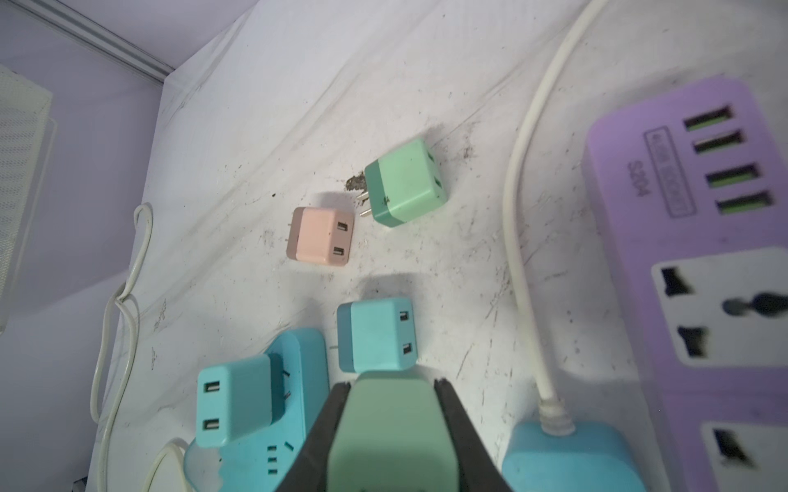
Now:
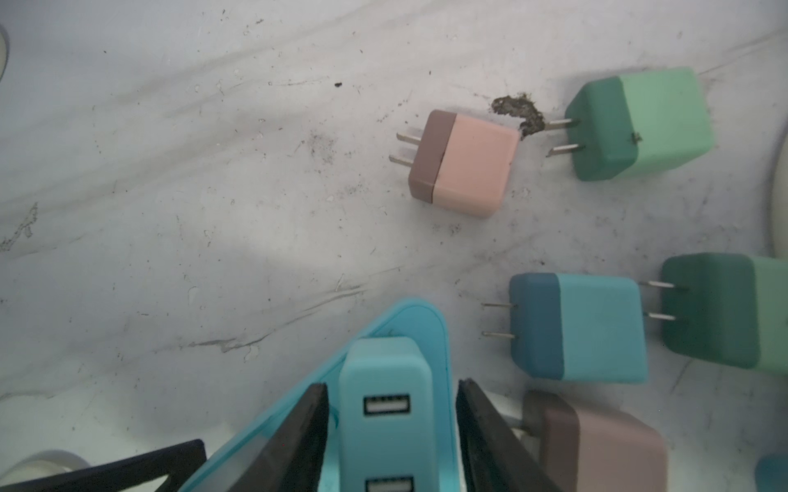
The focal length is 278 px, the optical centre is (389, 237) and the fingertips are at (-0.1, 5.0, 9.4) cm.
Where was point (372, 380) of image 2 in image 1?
[208, 375]
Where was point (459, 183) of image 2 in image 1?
[306, 253]
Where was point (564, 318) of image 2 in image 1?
[353, 332]
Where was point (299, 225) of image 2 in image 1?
[261, 289]
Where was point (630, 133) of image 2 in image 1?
[383, 198]
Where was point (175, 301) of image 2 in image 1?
[215, 346]
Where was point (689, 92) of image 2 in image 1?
[416, 157]
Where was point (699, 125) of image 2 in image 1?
[422, 180]
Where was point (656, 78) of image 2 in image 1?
[398, 153]
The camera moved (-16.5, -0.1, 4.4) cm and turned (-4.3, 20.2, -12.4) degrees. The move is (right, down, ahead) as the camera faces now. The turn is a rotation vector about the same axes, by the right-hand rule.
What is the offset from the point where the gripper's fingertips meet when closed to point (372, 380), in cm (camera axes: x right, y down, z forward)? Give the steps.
In image 1: (208, 375)
Lens distortion: small
Without the rotation = (208, 375) rotated by (4.3, -20.2, 12.4) degrees = (-10, 331)
Disparity in x = -10 − 372 = -382 px
Pixels from centre = -10 − 389 = -399 px
Depth = (focal length × move right − pixels from centre × move ahead) ÷ disparity = (278 × (-16.5) − (-399) × 4.4) ÷ (-382) = (-4587 − (-1755.6)) ÷ (-382) = -2831.4 ÷ (-382) = 7.4 cm
Right of the camera ≈ -0.5 cm
Down from the camera ≈ 3.6 cm
From the fingertips = (right, down, depth) − fingertips = (-0.5, 3.6, 7.4) − (-0.1, 5.0, 9.4) = (-0.4, -1.4, -2.0) cm
Is that point where the fingertips would close? no
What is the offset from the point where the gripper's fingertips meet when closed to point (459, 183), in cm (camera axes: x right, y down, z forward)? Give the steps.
In image 1: (306, 253)
Lens distortion: small
Without the rotation = (306, 253) rotated by (4.3, -20.2, 12.4) degrees = (182, 199)
Disparity in x = 182 − 459 = -277 px
Pixels from centre = 182 − 389 = -207 px
Depth = (focal length × move right − pixels from centre × move ahead) ÷ disparity = (278 × (-16.5) − (-207) × 4.4) ÷ (-277) = (-4587 − (-910.8)) ÷ (-277) = -3676.2 ÷ (-277) = 13.3 cm
Right of the camera ≈ 3.4 cm
Down from the camera ≈ -2.4 cm
From the fingertips = (right, down, depth) − fingertips = (3.4, -2.4, 13.3) − (-0.1, 5.0, 9.4) = (3.5, -7.4, 3.9) cm
Is that point where the fingertips would close? no
